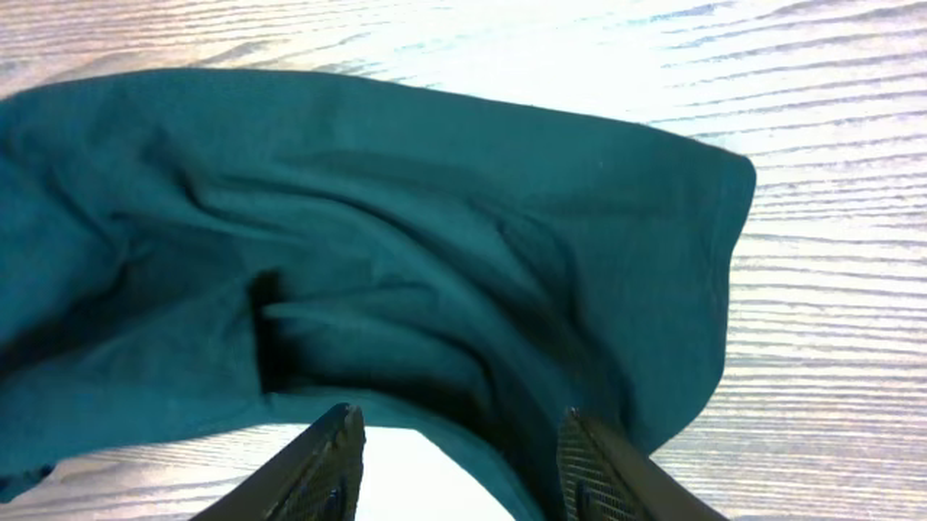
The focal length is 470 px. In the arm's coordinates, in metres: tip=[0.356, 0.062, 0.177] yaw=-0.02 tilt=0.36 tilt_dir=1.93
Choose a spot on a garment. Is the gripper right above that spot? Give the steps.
Garment: pixel (300, 240)
Where the gripper would land: (504, 290)
Offset right in the picture ≈ -0.126 m
Offset up in the picture ≈ 0.027 m
Picture right, in the arm's axes = (cos(yaw), sin(yaw)) = (cos(-0.02), sin(-0.02)) = (1.000, -0.020)
Picture up, in the arm's axes = (-sin(yaw), cos(yaw)) = (0.020, 1.000)
Move = offset right · picture right + offset up · picture up = -0.126 · (1.000, -0.020) + 0.027 · (0.020, 1.000) = (-0.125, 0.030) m
Goal = tip + move = (0.356, 0.062) + (-0.125, 0.030) = (0.231, 0.092) m
Distance to move = √((-0.125)² + 0.030²) = 0.129 m
Lined up (within 0.02 m)? 0.129 ≥ 0.02, so no
